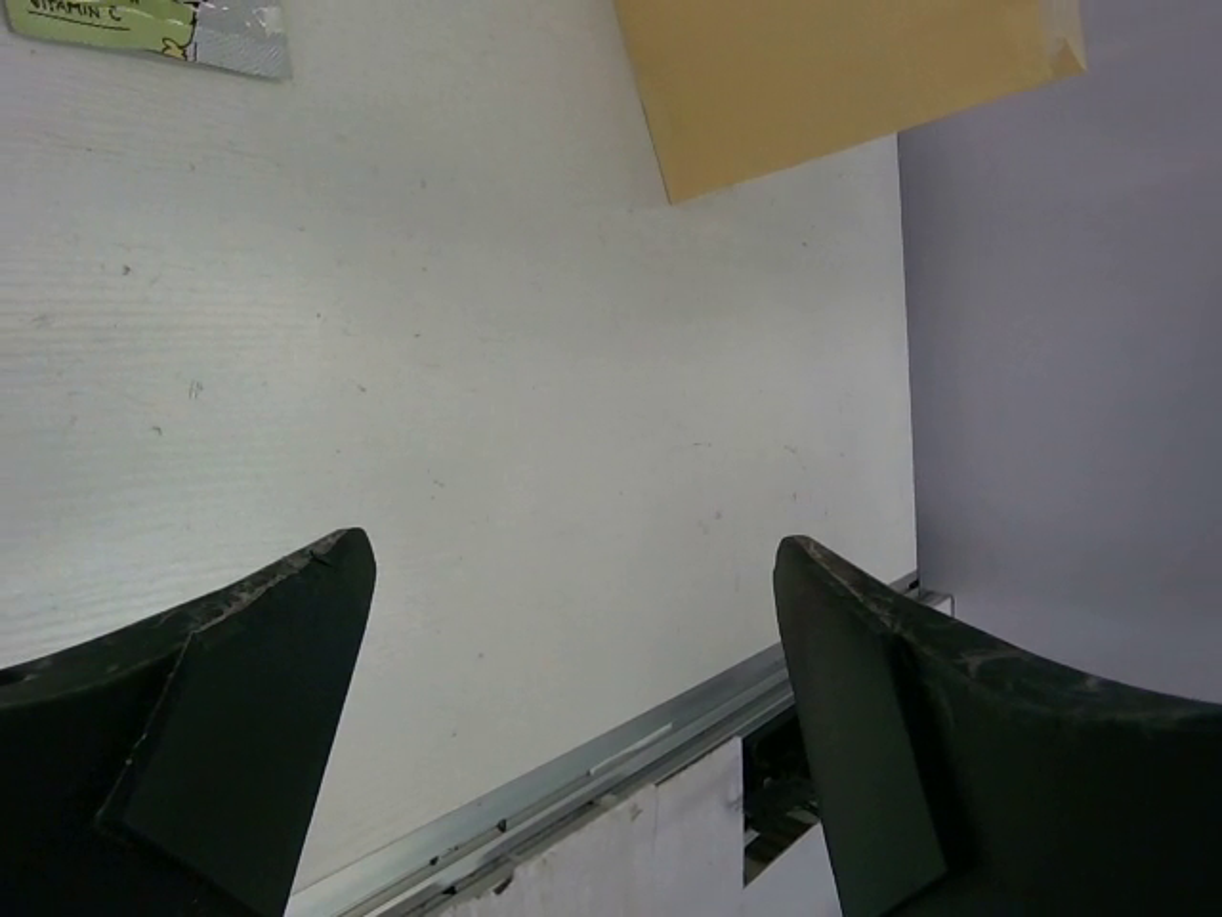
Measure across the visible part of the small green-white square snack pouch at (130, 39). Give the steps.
Actual span ≈ 8.1 cm
Edge pixels: (44, 39), (285, 39)
Span in the image = 285 − 44 = 241 px
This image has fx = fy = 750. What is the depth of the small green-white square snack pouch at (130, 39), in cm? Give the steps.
Depth = focal length × actual span / span in the image = 750 × 8.1 / 241 = 25.2 cm
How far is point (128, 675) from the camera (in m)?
0.077
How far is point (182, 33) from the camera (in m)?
0.264
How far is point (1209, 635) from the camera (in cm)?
63.8
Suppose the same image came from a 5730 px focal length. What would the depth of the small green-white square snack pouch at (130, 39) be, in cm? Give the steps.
Depth = focal length × actual span / span in the image = 5730 × 8.1 / 241 = 192.6 cm
